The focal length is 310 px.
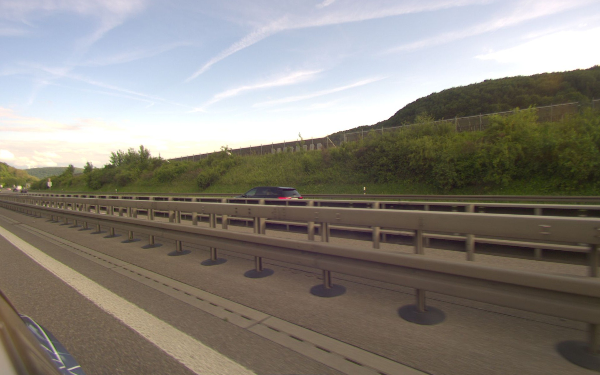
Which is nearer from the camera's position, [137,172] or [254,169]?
[254,169]

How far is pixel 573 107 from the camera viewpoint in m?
25.7

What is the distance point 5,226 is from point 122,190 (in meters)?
62.2

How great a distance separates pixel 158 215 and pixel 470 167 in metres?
22.1

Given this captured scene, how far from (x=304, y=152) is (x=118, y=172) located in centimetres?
5739

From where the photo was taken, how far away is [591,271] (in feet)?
8.15

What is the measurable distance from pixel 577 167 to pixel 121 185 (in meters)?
77.1

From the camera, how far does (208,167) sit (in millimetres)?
52311

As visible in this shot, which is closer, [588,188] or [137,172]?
[588,188]

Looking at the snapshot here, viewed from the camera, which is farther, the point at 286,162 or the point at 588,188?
the point at 286,162

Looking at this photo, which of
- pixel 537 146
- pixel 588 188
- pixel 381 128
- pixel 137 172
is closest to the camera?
pixel 588 188

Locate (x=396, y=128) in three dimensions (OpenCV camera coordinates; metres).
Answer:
(11.50, -6.37, 35.41)

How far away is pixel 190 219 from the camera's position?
27.4 ft

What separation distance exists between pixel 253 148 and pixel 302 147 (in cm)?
904

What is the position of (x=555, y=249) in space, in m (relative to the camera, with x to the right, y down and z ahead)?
(3.05, 0.72, 3.66)

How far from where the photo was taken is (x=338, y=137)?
3890 cm

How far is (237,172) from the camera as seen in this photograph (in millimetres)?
46636

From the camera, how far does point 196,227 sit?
37.2 ft

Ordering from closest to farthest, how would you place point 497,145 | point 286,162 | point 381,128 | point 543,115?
point 497,145 < point 543,115 < point 381,128 < point 286,162

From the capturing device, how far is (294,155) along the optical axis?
42.5 m

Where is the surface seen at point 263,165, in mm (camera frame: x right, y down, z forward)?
(-4439, -2803, 43672)

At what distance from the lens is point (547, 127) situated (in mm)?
22709

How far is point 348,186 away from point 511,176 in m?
13.3
